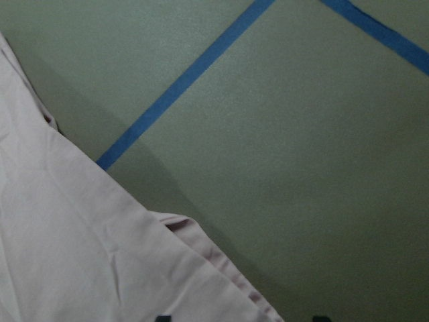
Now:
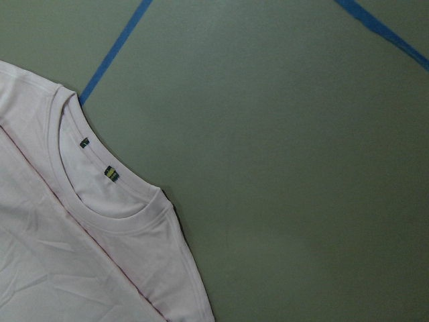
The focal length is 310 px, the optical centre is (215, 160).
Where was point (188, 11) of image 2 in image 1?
[234, 124]
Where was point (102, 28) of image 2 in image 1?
[81, 133]
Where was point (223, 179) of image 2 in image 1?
out of view
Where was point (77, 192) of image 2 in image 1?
out of view
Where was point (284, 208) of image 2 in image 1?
out of view
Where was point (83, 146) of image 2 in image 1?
out of view
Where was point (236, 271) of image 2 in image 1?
out of view
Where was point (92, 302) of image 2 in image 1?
out of view
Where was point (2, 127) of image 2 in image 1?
out of view
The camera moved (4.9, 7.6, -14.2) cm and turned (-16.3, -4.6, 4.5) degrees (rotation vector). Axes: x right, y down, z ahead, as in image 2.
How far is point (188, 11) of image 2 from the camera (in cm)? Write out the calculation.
Match in image 1: (234, 124)
Lens distortion: small
Corrected for the turn = (234, 124) rotated by (16.3, 4.6, -4.5) degrees = (255, 26)
Parallax in x = 255 - 188 = 67 px
Pixels from centre = 255 - 215 = 40 px
Depth = (focal length * move right - pixels from centre * move ahead) / parallax = (310 * 4.9 - 40 * (-14.2)) / 67 = (1519 - (-568)) / 67 = 2087 / 67 = 31.1 cm
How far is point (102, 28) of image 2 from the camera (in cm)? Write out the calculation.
Match in image 1: (81, 133)
Lens distortion: small
Corrected for the turn = (81, 133) rotated by (16.3, 4.6, -4.5) degrees = (97, 52)
Parallax in y = 52 - 28 = 24 px
Pixels from centre = 52 - 160 = -108 px
Depth = (focal length * move down - pixels from centre * move ahead) / parallax = (310 * 7.6 - (-108) * (-14.2)) / 24 = (2356 - 1533.6) / 24 = 822.4 / 24 = 34.3 cm
